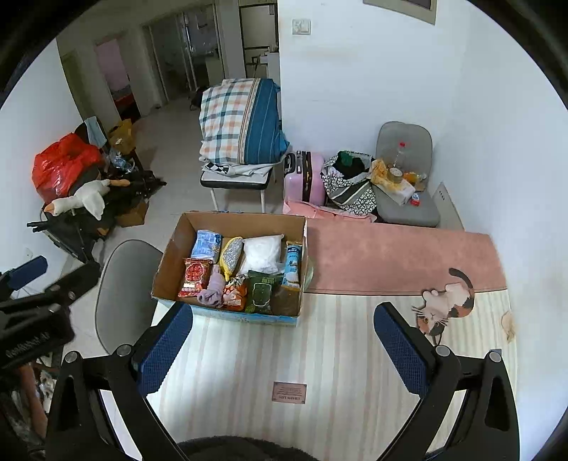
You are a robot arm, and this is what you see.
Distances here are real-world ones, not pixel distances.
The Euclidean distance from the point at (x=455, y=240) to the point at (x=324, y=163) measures eighty-seven centimetres.
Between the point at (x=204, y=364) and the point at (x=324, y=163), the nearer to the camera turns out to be the point at (x=204, y=364).
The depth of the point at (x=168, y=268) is fifty centimetres.
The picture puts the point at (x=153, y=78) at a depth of two hundred eighty-six centimetres.
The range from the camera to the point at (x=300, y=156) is one hundred twenty-three centimetres.
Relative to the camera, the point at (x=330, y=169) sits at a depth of one hundred twenty-two centimetres.
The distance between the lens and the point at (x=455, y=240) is sixty-one centimetres.
